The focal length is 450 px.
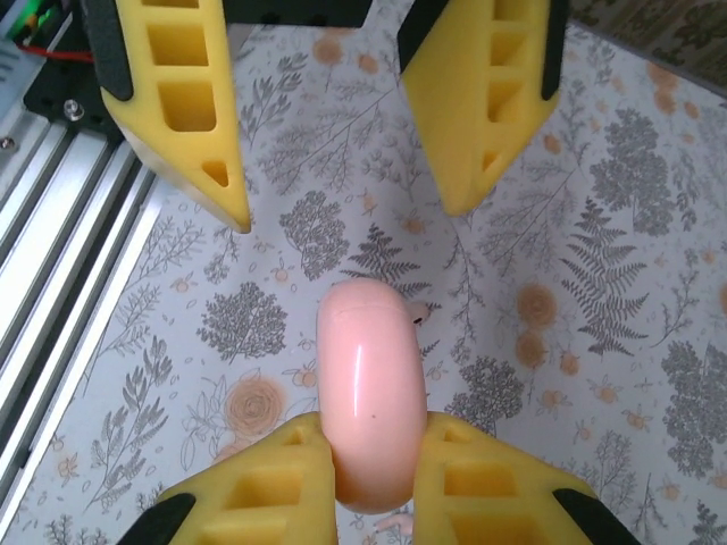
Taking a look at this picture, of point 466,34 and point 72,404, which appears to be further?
point 72,404

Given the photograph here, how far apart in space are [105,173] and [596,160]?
0.461m

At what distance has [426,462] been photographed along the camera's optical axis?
0.072 m

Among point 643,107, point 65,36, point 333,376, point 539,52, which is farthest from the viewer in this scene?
point 643,107

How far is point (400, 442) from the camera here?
0.258ft

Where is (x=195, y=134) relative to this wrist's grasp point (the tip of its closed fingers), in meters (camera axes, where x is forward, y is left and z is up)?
(0.001, 0.038, 0.065)

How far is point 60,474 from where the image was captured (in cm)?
27.1

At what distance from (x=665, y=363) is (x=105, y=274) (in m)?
0.484

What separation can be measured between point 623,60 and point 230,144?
1.917 feet

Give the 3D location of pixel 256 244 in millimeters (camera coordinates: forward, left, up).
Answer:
(344, 86, 21)

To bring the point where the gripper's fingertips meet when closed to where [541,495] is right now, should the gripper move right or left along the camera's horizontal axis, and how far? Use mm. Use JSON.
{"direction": "right", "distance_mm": 23}

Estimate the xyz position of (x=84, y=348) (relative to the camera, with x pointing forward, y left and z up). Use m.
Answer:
(0.296, 0.191, -0.051)

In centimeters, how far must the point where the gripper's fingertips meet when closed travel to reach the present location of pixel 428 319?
27.4

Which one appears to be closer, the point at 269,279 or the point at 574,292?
the point at 269,279

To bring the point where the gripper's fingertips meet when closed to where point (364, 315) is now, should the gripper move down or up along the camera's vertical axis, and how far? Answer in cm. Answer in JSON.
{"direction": "up", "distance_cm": 2.7}

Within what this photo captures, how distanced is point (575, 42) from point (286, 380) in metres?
0.494

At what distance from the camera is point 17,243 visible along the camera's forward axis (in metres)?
0.303

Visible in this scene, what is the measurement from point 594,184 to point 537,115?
0.388m

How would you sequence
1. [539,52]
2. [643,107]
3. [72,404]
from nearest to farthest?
1. [539,52]
2. [72,404]
3. [643,107]

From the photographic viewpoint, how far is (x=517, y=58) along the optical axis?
114 millimetres

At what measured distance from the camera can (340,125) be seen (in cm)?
39.4

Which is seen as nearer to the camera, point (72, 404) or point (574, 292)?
point (72, 404)

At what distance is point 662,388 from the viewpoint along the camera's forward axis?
403mm

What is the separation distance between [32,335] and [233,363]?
0.131 m

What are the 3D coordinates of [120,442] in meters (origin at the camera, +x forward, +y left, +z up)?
(0.284, 0.159, -0.110)

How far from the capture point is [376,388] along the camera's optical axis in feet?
0.254

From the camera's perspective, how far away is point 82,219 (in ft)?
1.047
